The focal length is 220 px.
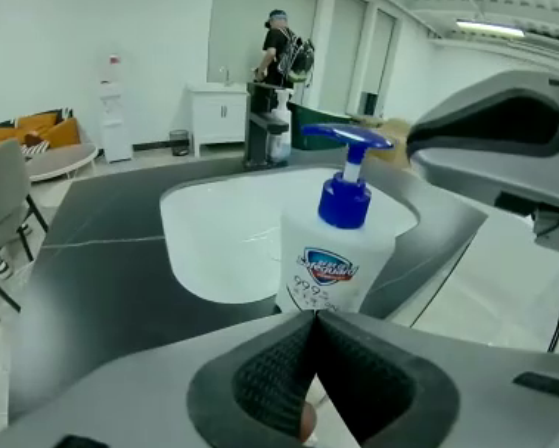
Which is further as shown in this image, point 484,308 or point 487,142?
point 484,308

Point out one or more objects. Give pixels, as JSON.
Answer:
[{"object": "bottle", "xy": [335, 254]}]

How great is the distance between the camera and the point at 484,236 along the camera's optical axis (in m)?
1.10

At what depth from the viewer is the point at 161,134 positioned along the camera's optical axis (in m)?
2.87

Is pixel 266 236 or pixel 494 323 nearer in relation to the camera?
pixel 266 236

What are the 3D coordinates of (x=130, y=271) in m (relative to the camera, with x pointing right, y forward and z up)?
(-0.186, 0.259, -0.062)

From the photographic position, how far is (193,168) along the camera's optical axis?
49.2cm

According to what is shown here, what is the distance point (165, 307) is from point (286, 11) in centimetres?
407.7

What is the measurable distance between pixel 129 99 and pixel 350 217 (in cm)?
342.2

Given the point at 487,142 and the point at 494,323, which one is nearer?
the point at 487,142

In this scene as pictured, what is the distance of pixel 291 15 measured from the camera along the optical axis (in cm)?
263.2

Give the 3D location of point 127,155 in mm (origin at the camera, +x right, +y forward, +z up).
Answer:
(-1998, 2603, 843)

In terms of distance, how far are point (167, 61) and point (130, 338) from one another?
333.6 cm

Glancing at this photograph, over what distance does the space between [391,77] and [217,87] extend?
3722 mm

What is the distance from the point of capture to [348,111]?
4.13 m

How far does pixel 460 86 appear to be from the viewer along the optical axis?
3.53m

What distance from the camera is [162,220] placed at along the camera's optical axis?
1.159 feet

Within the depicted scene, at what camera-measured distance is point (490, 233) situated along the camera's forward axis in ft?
3.50
